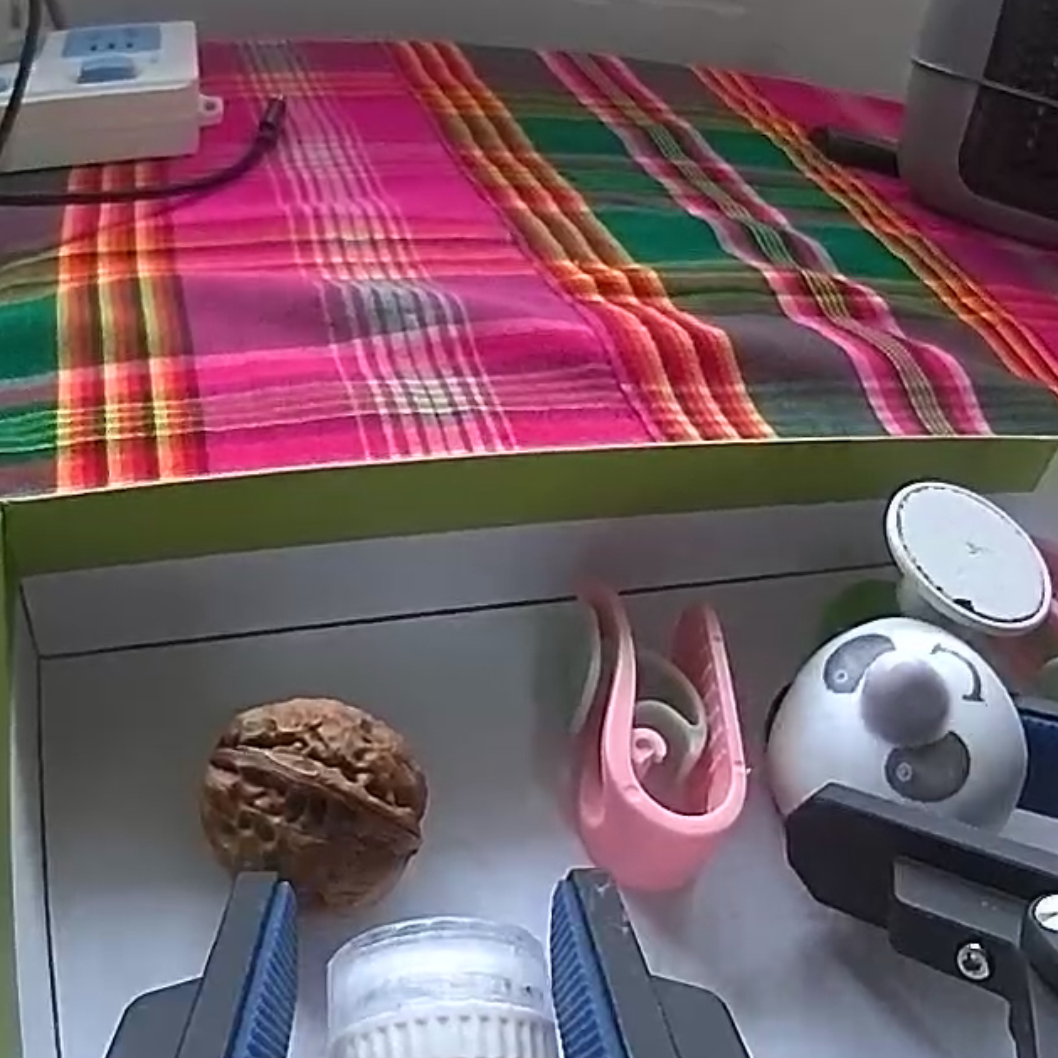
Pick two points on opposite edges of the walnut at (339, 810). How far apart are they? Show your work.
True size ≈ 3.0 cm
Opposite edges: (210, 749), (418, 848)
Size in pixels = √((418 − 210)² + (848 − 749)²) = 230 px
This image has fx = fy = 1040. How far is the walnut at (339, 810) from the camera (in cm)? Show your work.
Distance from the camera = focal length × true size / size in pixels = 1040 × 3.0 / 230 = 13.6 cm
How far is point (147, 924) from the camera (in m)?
0.14
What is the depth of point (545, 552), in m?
0.17
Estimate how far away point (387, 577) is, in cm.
16.7
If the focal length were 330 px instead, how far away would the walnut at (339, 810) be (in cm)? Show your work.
Distance from the camera = focal length × true size / size in pixels = 330 × 3.0 / 230 = 4.3 cm
